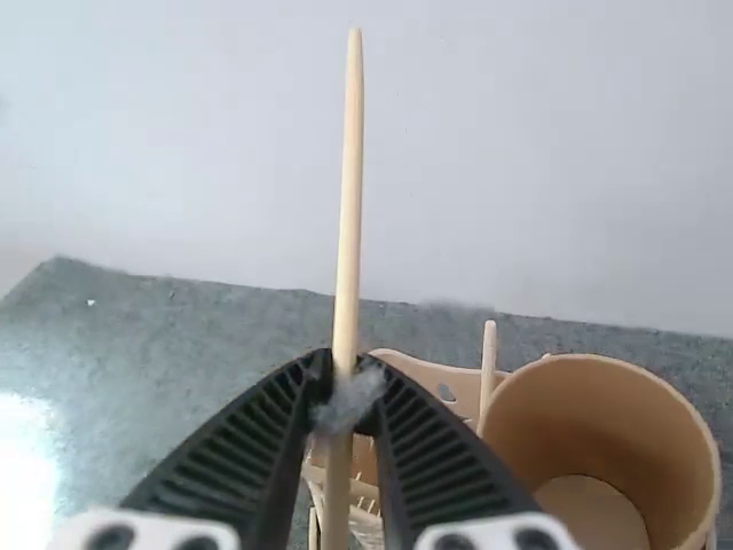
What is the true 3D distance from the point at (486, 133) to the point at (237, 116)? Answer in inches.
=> 7.2 inches
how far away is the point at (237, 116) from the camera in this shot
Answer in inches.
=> 15.0 inches
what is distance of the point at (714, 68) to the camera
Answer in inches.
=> 10.4 inches
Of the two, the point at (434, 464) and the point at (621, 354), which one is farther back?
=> The point at (621, 354)
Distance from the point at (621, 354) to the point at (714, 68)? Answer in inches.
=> 8.1 inches
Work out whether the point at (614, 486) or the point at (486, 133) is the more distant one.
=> The point at (486, 133)
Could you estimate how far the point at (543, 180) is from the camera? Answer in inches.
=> 13.4 inches
